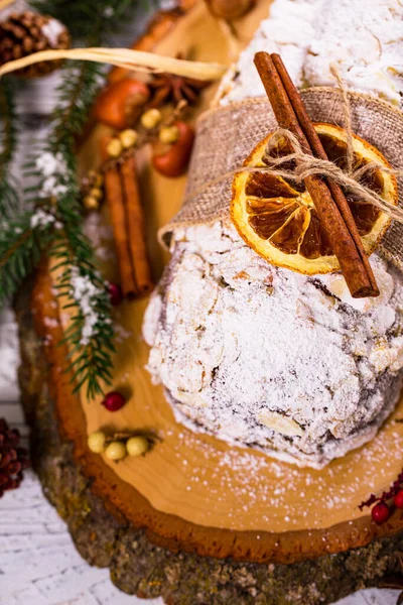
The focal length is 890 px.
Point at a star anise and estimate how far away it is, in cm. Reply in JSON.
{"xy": [174, 89], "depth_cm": 38.9}
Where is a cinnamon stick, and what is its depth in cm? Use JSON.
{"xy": [317, 186], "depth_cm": 28.8}
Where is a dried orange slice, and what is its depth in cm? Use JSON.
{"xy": [295, 211], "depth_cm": 29.3}
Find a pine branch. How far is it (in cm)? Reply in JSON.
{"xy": [86, 313], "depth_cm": 34.5}
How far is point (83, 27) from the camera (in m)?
0.407
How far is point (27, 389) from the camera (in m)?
0.374
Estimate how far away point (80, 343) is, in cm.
34.6
